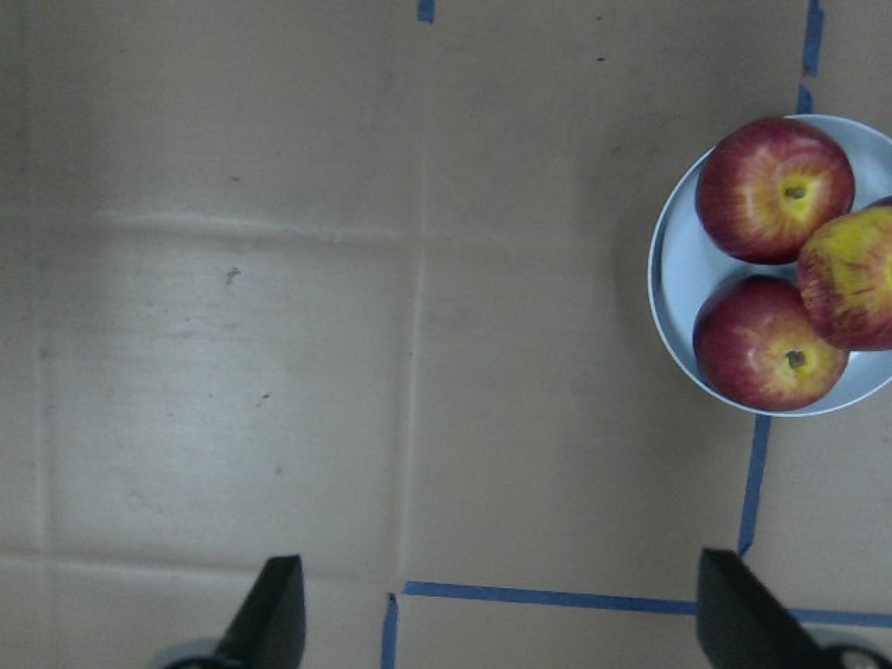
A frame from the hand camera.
Input: In camera terms, does the TCP go up or down to point at the apple near (775,180)?
A. up
B. down
Output: A. up
Input: To center the gripper on the plate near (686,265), go left or right?
A. left
B. right
Output: B. right
Input: Should the end effector go left or right so it's aligned with the apple near (775,180)?
A. left
B. right
Output: B. right
Input: how much further does the gripper need to advance to be level with the plate
A. 146 millimeters
B. 420 millimeters
C. 247 millimeters
D. 714 millimeters
Output: C. 247 millimeters
Input: camera to the apple near (775,180) distance pls
A. 328 millimeters
B. 537 millimeters
Output: A. 328 millimeters
